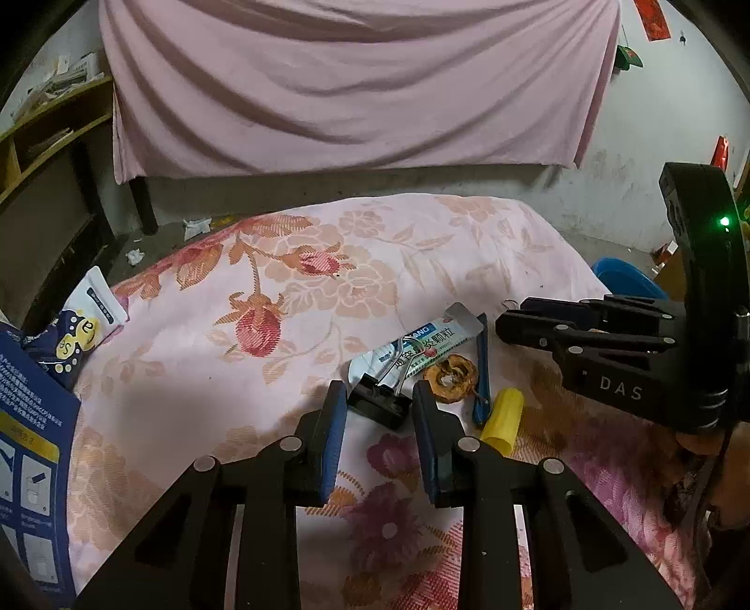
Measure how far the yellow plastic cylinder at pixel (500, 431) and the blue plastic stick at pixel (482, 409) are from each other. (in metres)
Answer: 0.017 metres
